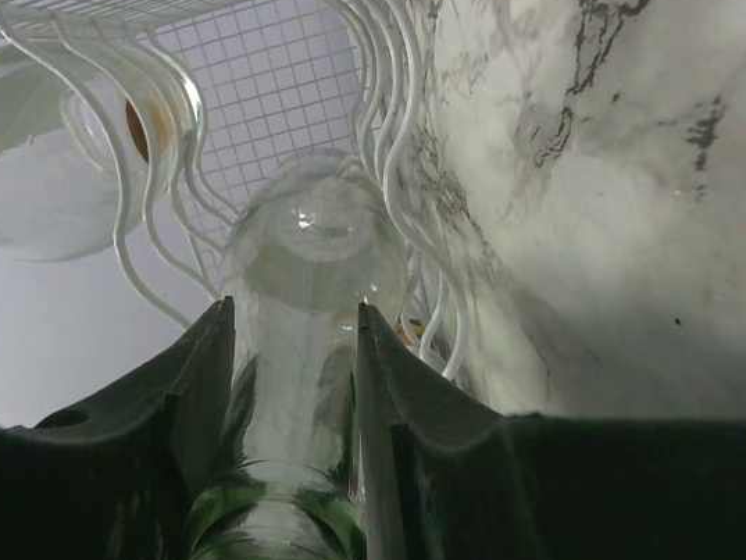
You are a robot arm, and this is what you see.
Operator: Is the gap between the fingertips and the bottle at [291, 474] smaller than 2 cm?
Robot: No
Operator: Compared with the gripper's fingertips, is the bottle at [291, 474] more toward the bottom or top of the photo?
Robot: Bottom
